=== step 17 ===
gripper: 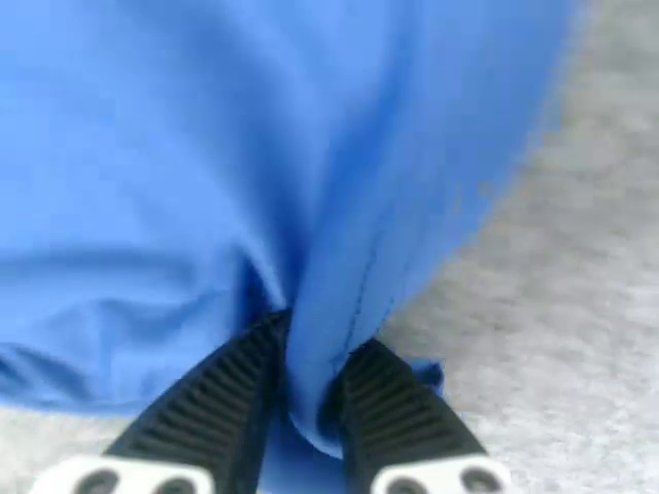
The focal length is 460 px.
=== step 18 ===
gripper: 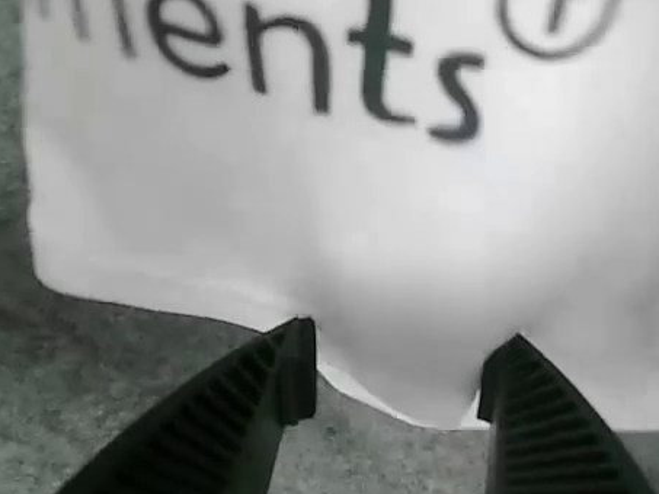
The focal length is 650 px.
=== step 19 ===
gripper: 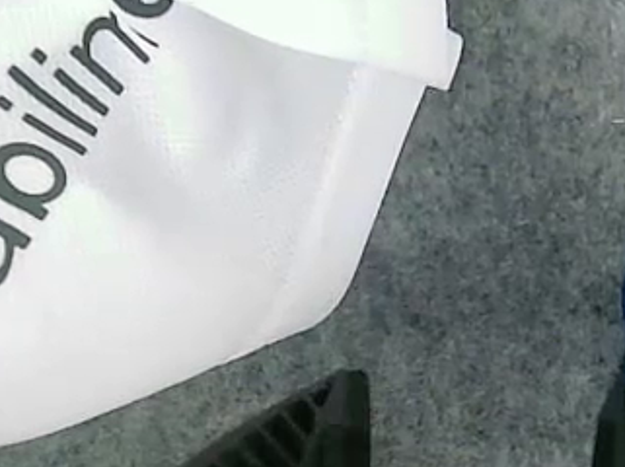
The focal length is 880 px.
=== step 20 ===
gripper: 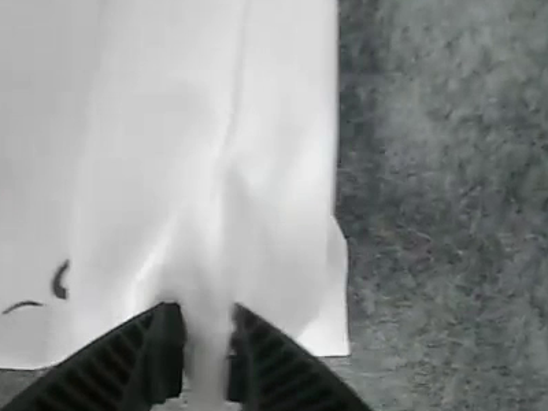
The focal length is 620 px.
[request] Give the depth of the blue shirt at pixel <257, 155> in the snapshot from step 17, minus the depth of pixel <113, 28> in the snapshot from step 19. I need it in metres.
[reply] -0.053 meters
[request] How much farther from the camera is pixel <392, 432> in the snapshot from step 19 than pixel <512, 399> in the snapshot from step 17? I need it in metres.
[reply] 0.052 meters
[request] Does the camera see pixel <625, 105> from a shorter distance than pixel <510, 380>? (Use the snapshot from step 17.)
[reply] yes
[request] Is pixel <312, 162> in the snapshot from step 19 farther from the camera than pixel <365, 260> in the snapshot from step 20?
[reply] yes
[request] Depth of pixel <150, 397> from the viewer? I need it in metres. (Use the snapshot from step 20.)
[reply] roughly 0.115 meters
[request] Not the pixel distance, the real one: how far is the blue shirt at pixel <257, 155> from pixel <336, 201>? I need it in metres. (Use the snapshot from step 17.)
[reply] roughly 0.024 meters
